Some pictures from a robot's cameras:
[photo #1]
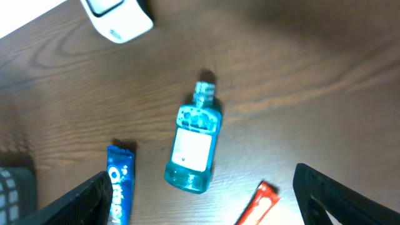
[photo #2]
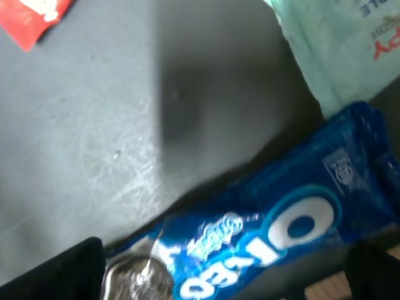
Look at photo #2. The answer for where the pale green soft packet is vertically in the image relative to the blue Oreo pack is up.
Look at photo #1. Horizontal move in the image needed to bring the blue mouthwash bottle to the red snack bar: right.
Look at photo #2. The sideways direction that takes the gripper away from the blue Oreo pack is left.
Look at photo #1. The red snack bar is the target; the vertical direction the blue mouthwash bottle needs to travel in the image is down.
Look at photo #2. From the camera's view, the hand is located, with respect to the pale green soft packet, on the left.
